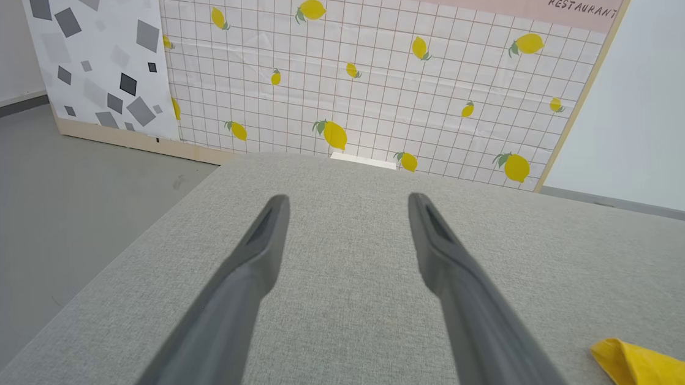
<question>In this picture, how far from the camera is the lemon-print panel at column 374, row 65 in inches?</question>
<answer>I'd say 33.0 in.</answer>
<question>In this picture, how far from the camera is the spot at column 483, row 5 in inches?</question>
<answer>I'd say 28.8 in.</answer>
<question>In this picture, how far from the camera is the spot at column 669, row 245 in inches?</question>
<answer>I'd say 14.5 in.</answer>
